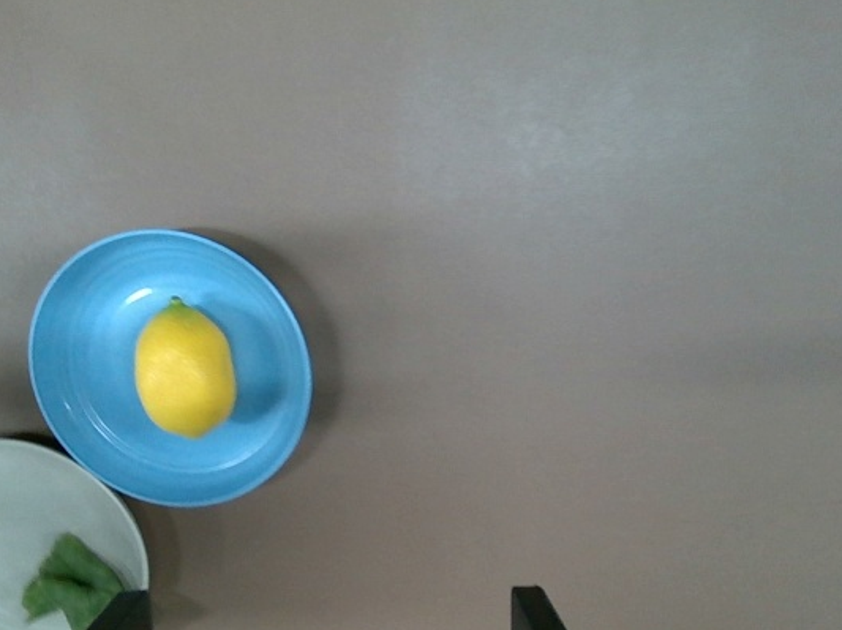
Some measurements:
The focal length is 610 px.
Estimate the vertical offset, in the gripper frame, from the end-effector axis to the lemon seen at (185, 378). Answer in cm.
The gripper should go 3.2 cm up.
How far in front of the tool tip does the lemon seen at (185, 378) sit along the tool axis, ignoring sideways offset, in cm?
21.6 cm along the approach axis.
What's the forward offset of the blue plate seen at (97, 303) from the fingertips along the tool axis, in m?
0.265 m more.
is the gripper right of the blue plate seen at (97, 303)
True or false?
true
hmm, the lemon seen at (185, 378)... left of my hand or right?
Looks like left.
